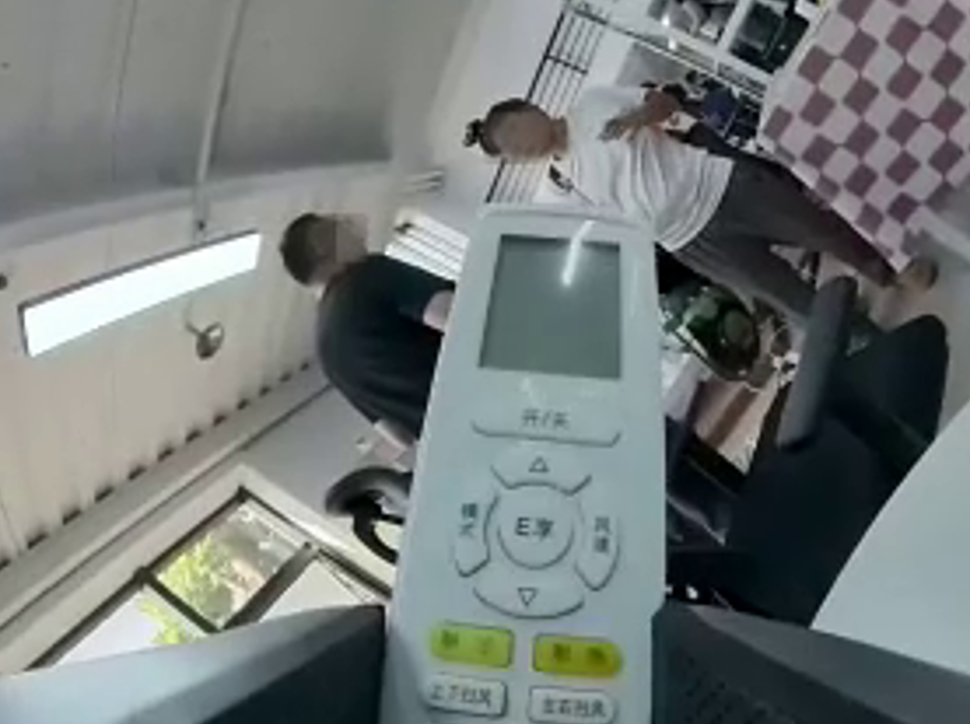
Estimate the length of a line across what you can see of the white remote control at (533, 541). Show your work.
Real size ≈ 4.8 cm
Endpoints: (405, 528), (663, 555)
Apparent size = √((663 − 405)² + (555 − 528)²) = 259 px
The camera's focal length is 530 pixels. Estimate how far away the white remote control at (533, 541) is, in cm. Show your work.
Distance = focal length × real size / apparent size = 530 × 4.8 / 259 = 9.8 cm
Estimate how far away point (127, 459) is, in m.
2.605
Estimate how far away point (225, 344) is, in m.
3.016
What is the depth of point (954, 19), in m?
0.862
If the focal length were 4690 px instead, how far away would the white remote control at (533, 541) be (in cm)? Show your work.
Distance = focal length × real size / apparent size = 4690 × 4.8 / 259 = 86.9 cm
